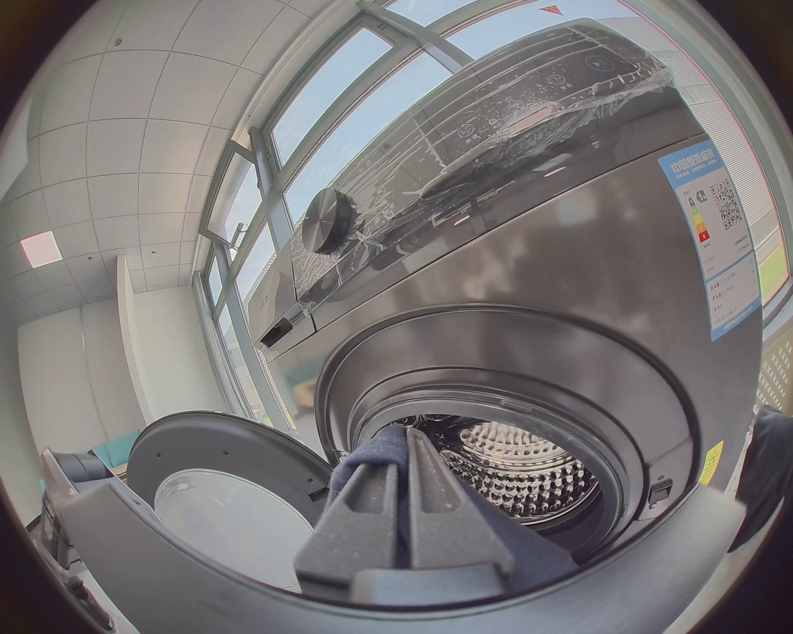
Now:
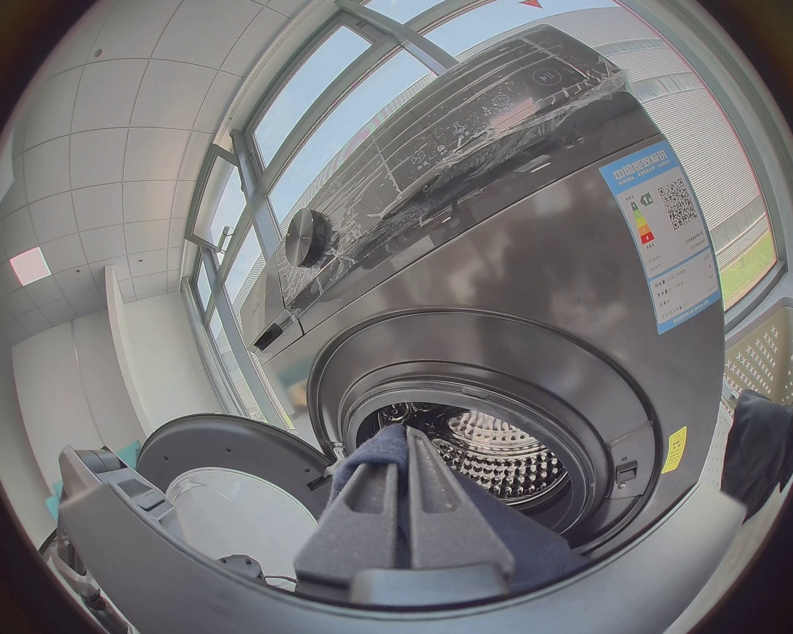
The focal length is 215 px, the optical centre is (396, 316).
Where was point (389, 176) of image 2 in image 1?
[430, 151]
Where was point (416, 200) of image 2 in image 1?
[464, 175]
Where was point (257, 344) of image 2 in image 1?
[263, 340]
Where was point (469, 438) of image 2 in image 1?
[480, 451]
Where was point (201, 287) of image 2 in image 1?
[213, 282]
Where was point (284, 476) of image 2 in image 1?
[284, 485]
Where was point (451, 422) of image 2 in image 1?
[462, 434]
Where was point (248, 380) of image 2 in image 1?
[253, 377]
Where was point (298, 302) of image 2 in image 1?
[312, 295]
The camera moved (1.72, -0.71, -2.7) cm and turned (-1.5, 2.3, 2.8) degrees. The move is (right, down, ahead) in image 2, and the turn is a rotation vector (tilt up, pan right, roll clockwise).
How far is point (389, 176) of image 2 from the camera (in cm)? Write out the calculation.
In image 1: (430, 151)
Lens distortion: too large to triangulate
Depth ≈ 14.3 cm
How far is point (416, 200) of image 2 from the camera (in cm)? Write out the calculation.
In image 1: (464, 175)
Lens distortion: too large to triangulate
Depth ≈ 13.6 cm
